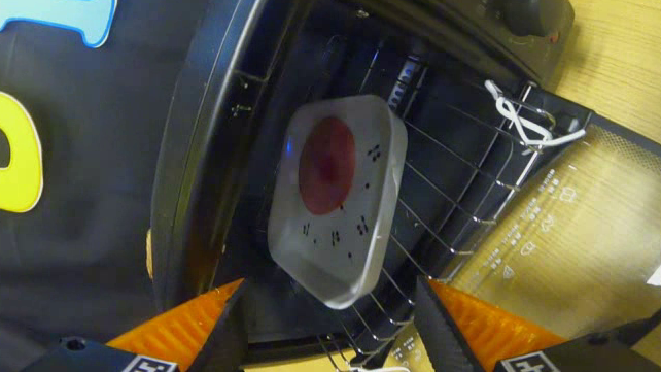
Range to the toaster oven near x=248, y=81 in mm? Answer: 95 mm
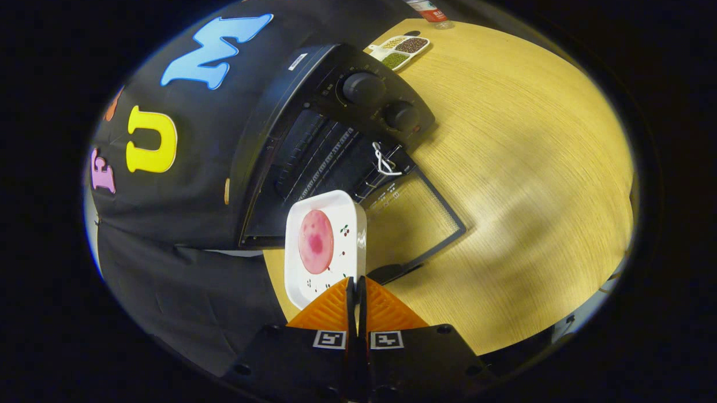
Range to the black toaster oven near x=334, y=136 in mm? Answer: 313 mm
